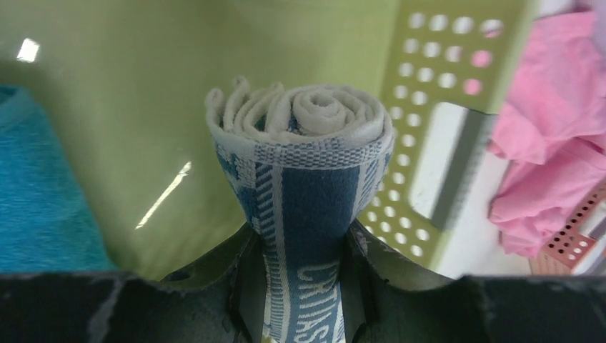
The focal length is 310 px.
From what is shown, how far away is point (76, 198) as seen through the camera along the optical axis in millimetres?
141

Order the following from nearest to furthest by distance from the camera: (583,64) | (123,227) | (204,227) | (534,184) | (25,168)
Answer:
(25,168)
(123,227)
(204,227)
(583,64)
(534,184)

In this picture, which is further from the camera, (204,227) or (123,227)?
(204,227)

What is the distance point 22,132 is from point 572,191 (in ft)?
1.688

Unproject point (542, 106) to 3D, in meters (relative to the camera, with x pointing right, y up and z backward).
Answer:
(0.242, 0.068, -0.315)

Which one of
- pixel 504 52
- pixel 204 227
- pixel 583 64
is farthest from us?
pixel 583 64

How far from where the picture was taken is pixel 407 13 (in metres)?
0.189

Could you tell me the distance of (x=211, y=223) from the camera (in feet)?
0.673

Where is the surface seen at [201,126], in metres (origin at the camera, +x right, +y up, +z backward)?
(-0.060, 0.025, -0.172)

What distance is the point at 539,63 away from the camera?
0.291m

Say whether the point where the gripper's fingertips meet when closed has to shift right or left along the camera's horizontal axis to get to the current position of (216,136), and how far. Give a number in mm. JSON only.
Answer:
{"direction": "left", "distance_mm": 28}

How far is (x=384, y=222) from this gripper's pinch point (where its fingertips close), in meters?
0.091

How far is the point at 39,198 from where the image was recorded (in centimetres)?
12.5

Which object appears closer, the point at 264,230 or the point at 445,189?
the point at 264,230

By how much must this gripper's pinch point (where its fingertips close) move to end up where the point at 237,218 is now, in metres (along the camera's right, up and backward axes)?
(-0.047, -0.013, -0.066)

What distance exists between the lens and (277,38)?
0.556 feet

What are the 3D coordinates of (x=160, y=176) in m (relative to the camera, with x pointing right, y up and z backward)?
(-0.083, -0.002, -0.173)

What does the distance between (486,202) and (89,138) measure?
438 millimetres

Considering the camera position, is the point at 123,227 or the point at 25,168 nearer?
the point at 25,168

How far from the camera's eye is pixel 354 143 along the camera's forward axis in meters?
0.095

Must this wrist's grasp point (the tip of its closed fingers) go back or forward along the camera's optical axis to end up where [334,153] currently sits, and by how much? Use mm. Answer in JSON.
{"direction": "back", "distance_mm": 58}

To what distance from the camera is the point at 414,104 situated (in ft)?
0.630

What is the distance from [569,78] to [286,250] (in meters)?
0.366

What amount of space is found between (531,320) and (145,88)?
0.545ft

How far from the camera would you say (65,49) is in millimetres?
128

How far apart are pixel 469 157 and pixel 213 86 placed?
14.6 cm

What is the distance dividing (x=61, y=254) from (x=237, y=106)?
0.107 m
